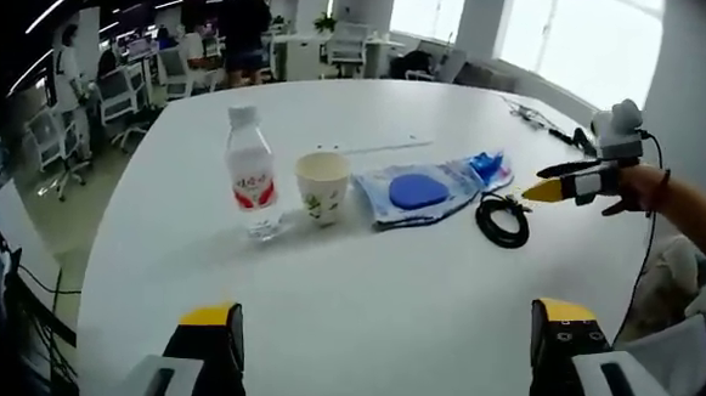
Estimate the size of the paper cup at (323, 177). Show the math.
Real size ≈ 9.8 cm
Endpoints: (318, 152), (332, 222)
Size in the image = √((332 − 318)² + (222 − 152)²) = 71 px
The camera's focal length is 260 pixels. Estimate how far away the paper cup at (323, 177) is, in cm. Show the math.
Distance from the camera = focal length × real size / size in the image = 260 × 9.8 / 71 = 35.9 cm
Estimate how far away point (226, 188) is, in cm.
37.6
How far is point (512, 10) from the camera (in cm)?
197.9
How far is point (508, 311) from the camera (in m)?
0.272
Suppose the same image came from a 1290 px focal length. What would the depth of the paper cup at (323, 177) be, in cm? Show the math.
Distance from the camera = focal length × real size / size in the image = 1290 × 9.8 / 71 = 178.1 cm
